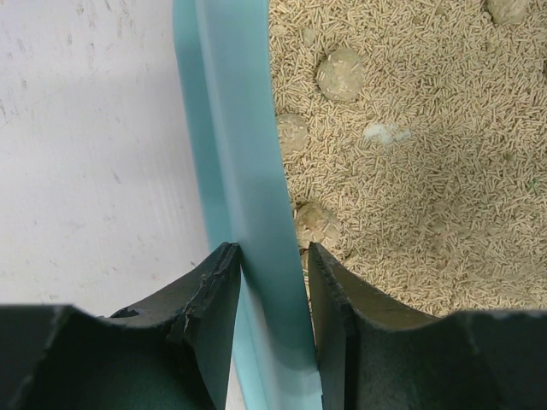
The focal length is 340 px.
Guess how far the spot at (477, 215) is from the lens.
Around 25.2 cm.
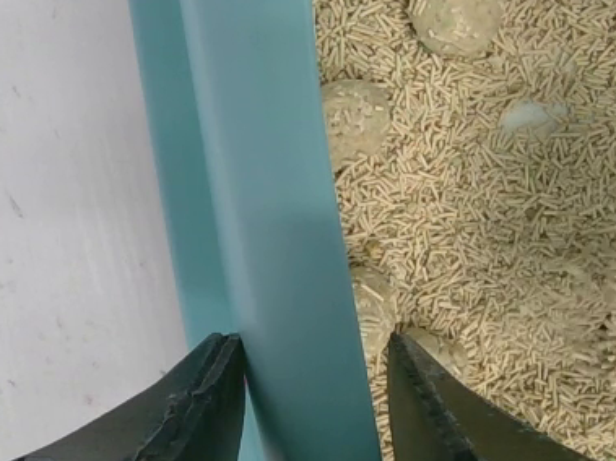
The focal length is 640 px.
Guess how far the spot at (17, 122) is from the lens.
Around 25.0 cm.
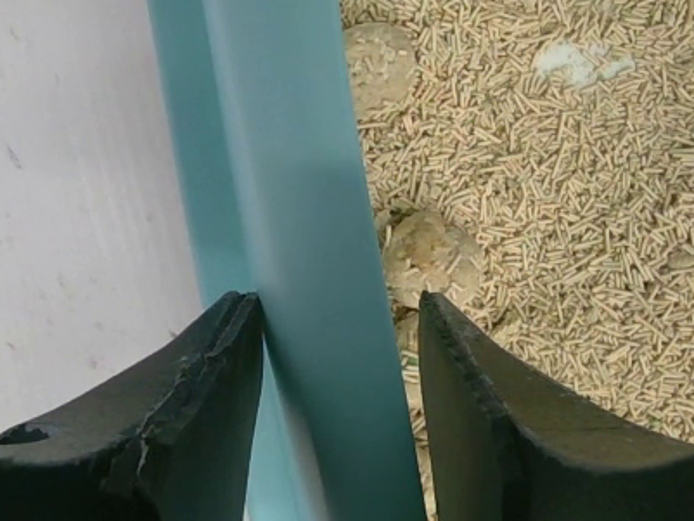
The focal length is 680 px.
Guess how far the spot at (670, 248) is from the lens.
Around 24.5 cm.
